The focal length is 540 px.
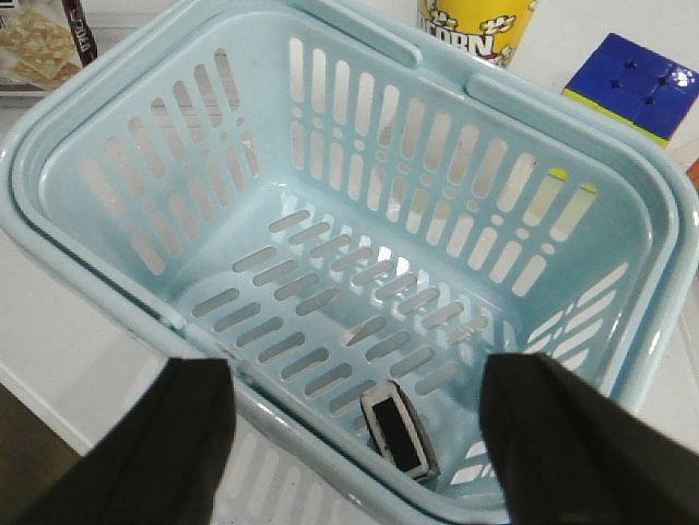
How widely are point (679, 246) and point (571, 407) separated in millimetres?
205

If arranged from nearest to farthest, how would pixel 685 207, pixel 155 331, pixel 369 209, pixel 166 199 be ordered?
pixel 155 331 < pixel 685 207 < pixel 166 199 < pixel 369 209

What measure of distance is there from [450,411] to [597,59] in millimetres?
312

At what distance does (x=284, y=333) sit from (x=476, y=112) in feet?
0.707

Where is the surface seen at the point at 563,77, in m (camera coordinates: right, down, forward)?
(0.229, -0.182, 0.572)

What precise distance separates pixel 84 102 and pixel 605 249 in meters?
0.300

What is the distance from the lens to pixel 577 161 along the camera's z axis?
0.299 m

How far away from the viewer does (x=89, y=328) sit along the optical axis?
422 millimetres

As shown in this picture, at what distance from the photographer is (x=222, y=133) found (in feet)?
1.296

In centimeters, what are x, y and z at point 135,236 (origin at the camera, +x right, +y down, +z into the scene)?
(-14.4, -0.9, 37.1)

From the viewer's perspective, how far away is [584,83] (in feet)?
1.433

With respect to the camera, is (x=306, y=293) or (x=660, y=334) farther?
(x=306, y=293)

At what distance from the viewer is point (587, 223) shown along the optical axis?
0.322 m

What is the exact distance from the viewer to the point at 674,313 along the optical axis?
237 mm

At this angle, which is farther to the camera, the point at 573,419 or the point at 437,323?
the point at 437,323

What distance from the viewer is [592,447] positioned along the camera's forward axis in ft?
0.271

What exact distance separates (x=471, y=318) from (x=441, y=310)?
24 mm

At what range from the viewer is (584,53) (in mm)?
591

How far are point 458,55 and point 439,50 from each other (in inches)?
0.44

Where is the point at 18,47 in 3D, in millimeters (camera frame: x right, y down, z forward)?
(-294, -181, 486)

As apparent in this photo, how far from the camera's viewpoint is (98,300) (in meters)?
0.235

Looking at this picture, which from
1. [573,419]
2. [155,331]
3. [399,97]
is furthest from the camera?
[399,97]
